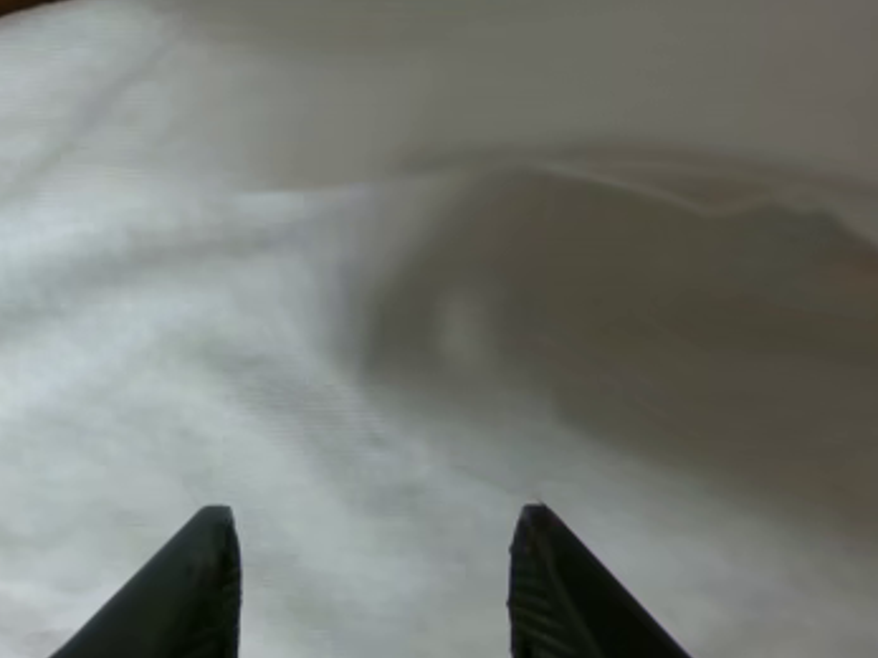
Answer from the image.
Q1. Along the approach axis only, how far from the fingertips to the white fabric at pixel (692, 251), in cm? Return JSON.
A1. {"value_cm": 3.0}

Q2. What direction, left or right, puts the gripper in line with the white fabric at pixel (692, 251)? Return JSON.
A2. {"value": "right"}

